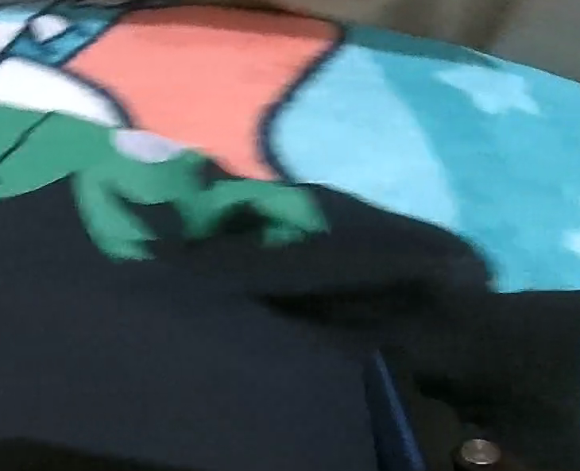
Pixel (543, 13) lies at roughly 0.255 m from the camera.
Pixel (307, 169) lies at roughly 0.193 m from the camera.
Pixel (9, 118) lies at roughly 0.179 m from the camera.
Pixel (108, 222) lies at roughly 0.151 m from the camera.
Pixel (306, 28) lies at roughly 0.261 m from the camera.
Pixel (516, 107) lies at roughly 0.232 m from the camera.
